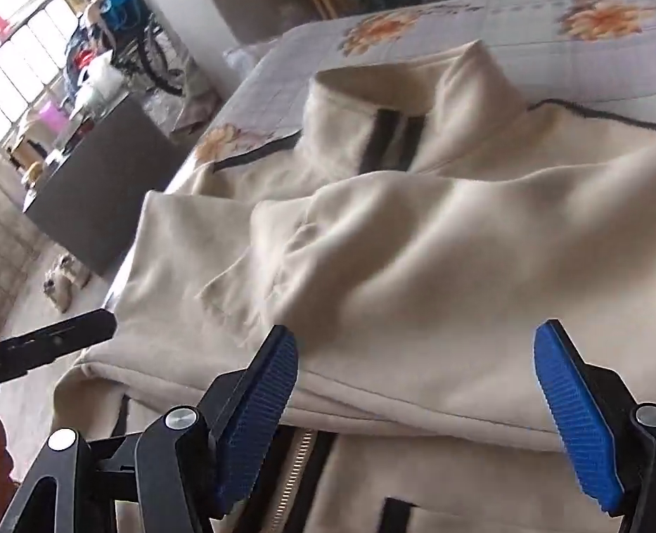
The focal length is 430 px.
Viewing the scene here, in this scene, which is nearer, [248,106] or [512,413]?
[512,413]

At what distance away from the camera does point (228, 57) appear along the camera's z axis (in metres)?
1.424

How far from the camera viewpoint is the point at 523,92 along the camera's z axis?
1.008 ft

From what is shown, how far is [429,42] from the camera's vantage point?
1.370ft

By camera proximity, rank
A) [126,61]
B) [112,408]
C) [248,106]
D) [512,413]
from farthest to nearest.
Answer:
[126,61] > [248,106] > [112,408] > [512,413]

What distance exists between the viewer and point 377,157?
1.034ft

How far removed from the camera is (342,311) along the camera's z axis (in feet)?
0.776

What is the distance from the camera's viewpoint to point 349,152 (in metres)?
0.325

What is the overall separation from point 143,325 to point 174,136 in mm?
1718

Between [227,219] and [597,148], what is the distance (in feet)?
0.966

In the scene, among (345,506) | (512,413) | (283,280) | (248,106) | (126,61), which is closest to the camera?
(512,413)

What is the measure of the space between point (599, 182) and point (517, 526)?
0.557 ft

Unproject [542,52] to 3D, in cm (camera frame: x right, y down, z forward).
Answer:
(18.9, -19.5, 32.3)

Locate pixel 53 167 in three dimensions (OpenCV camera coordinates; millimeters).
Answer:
(-994, -308, 1277)

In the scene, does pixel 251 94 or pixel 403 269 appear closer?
pixel 403 269

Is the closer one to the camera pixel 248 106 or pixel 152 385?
pixel 152 385

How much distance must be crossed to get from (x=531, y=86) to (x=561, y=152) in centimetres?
9.9

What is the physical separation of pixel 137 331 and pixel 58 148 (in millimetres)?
1367

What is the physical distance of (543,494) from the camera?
0.156 metres

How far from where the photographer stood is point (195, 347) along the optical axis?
11.88 inches

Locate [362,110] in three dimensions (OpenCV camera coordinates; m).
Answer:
(0.024, -0.117, 0.311)

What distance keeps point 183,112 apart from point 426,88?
5.748ft

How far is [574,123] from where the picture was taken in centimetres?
24.4
